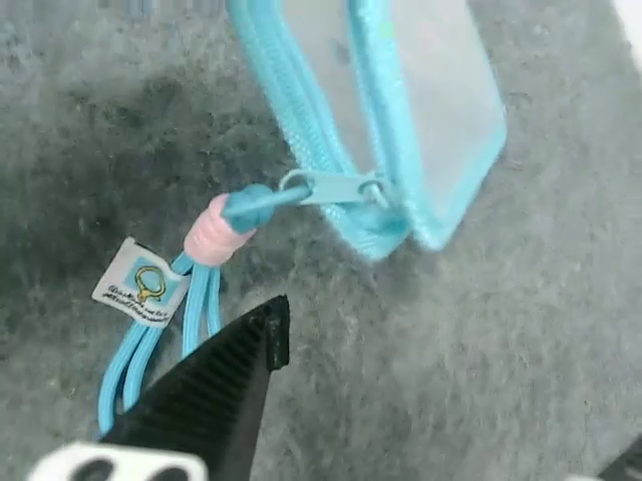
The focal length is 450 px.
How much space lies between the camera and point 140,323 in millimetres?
185

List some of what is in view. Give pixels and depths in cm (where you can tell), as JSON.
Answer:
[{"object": "pink bead", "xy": [214, 227]}, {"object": "turquoise cord", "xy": [151, 345]}, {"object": "small tag", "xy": [142, 283], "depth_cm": 18.4}]

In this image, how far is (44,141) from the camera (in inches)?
7.08

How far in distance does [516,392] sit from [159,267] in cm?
21.3

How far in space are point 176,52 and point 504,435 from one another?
0.267 meters

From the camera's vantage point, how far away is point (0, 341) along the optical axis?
166 mm

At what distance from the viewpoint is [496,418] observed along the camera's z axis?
260mm

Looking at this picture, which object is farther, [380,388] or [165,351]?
[380,388]

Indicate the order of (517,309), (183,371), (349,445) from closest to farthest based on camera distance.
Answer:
1. (183,371)
2. (349,445)
3. (517,309)

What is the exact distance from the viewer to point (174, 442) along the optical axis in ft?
0.258

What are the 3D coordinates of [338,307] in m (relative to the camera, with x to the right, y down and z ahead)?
(0.004, 0.033, 0.226)

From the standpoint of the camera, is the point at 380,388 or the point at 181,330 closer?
the point at 181,330

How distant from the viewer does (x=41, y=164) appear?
17.9 centimetres

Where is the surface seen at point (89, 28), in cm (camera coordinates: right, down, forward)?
(-10.3, -9.0, 19.3)

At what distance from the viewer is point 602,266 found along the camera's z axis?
13.03 inches

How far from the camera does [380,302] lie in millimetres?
237

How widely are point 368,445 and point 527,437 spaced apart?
4.28 inches

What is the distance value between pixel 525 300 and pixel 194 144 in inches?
8.46
